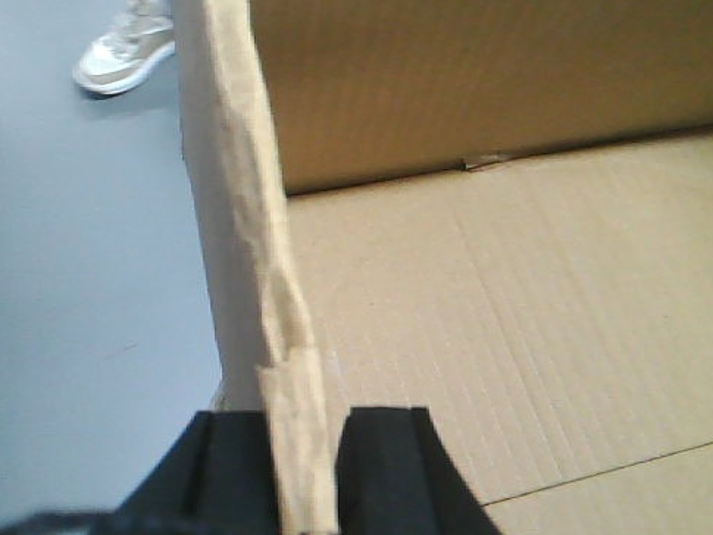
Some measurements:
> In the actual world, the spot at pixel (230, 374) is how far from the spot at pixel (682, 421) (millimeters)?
Roughly 241 millimeters.
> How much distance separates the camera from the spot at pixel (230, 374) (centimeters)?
The spot at pixel (230, 374) sits about 16.1 centimeters away.
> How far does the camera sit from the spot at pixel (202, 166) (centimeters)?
It's roughly 16.1 centimeters from the lens.
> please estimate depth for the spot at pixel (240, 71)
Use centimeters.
That's 11.9 centimeters.
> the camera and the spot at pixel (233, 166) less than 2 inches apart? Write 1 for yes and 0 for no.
0
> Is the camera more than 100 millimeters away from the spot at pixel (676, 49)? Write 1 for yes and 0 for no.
1
